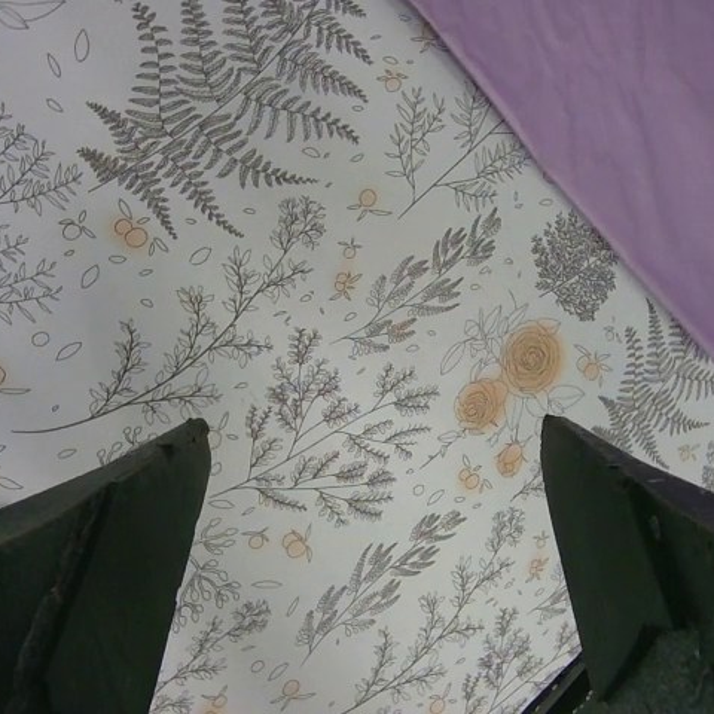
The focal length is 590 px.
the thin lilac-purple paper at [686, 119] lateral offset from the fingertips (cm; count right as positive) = +18.9
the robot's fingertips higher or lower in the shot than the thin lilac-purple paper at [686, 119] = lower
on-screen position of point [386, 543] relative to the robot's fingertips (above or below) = below
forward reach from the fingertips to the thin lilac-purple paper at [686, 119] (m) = 0.255
